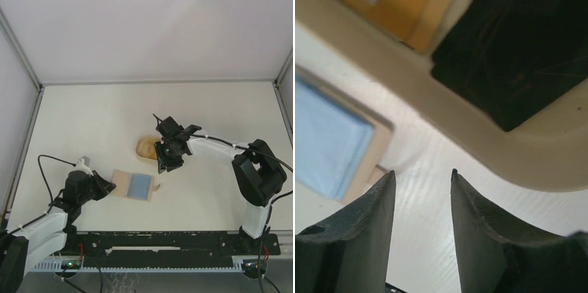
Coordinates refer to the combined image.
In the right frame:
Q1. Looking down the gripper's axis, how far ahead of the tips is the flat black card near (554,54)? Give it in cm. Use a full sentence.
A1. In the pointing direction, the distance still to close between the jaws and the flat black card near (554,54) is 2.8 centimeters.

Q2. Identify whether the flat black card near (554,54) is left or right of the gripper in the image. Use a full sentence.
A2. With respect to the fingers, the flat black card near (554,54) is located on the right.

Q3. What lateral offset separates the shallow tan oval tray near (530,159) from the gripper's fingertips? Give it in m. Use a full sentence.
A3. The lateral move that lines the hand up with the shallow tan oval tray near (530,159) is 0.053 meters to the right.

